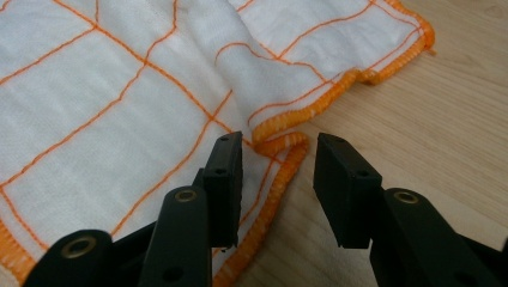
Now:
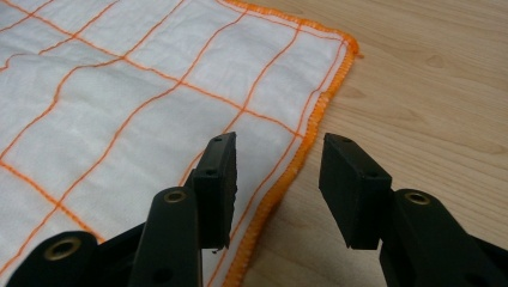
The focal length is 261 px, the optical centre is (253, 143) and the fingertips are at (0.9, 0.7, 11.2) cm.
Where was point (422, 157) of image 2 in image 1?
[477, 98]
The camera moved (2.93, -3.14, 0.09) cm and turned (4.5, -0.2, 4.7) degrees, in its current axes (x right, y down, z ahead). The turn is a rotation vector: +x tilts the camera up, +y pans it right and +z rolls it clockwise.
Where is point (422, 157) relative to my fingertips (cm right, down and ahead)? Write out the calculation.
Same point in image 1: (477, 98)
Lens distortion: small
Without the rotation = (477, 98) rotated by (-4.5, 0.2, -4.7) degrees = (472, 101)
Parallax in y = 101 - 157 = -56 px
Pixels from centre = 101 - 143 = -42 px
Depth = (focal length · move down - pixels from centre · move ahead) / parallax = (261 · (-3.14) - (-42) · 0.09) / (-56) = (-819.54 - (-3.78)) / (-56) = -815.76 / (-56) = 14.6 cm
Right of the camera = (x - centre x) · depth / focal length = (422 - 253) · 14.6 / 261 = 9.5 cm
Down from the camera = (y - centre y) · depth / focal length = (157 - 143) · 14.6 / 261 = 0.8 cm
From the fingertips = (right, down, depth) - fingertips = (9.5, 0.8, 14.6) - (0.9, 0.7, 11.2) = (8.6, 0.1, 3.4) cm
Between the fingers? no
